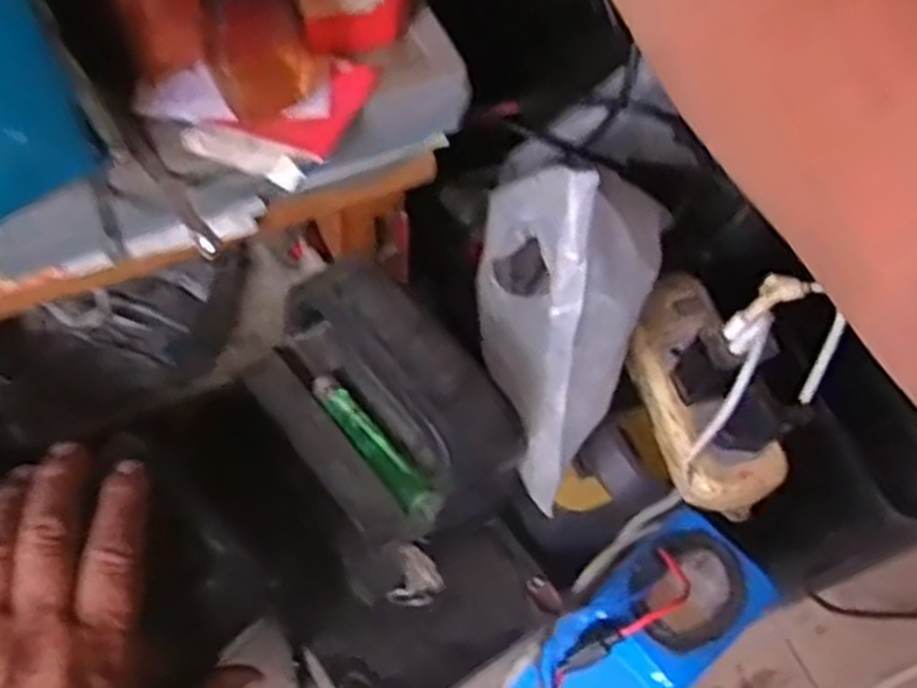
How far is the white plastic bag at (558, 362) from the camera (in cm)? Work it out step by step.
Edge pixels: (598, 167), (542, 512)
Physical size ≈ 16.6 cm
Size in pixels = sqrt((598 - 542)^2 + (512 - 167)^2) = 350 px
Focal length ≈ 870 px
Depth = focal length * physical size / size in pixels = 870 * 16.6 / 350 = 41.3 cm
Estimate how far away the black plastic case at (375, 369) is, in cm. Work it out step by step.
Edge pixels: (299, 284), (483, 518)
Physical size ≈ 13.9 cm
Size in pixels = sqrt((483 - 299)^2 + (518 - 284)^2) = 298 px
Depth = focal length * physical size / size in pixels = 870 * 13.9 / 298 = 40.6 cm
